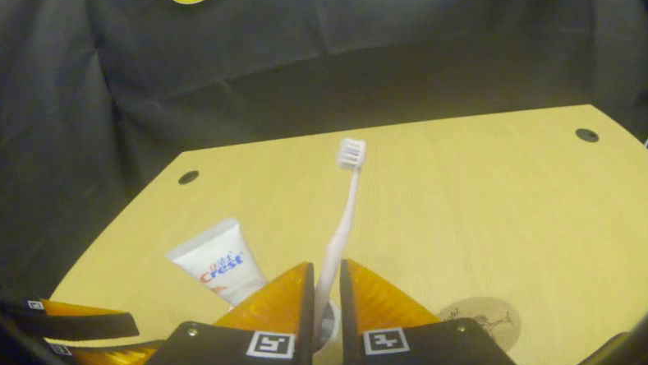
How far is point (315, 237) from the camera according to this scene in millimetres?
313

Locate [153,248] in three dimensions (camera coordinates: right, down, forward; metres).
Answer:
(-0.265, 0.121, 0.350)

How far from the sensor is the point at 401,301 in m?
0.101

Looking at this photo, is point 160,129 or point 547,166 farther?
point 160,129

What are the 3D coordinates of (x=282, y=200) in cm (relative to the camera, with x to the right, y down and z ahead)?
(-6.1, 3.0, 40.0)

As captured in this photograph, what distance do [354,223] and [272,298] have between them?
0.223m

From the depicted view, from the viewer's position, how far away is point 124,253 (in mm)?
349

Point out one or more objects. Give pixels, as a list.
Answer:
- handle (331,261)

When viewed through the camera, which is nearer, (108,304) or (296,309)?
(296,309)

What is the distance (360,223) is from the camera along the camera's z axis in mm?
318

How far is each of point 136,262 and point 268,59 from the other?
53.7cm

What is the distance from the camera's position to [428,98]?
1.645 feet

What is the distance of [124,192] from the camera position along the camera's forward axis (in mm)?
785

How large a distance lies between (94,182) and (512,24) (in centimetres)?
125.0

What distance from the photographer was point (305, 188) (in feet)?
1.364

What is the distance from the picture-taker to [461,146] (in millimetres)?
410

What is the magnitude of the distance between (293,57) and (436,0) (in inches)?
13.06
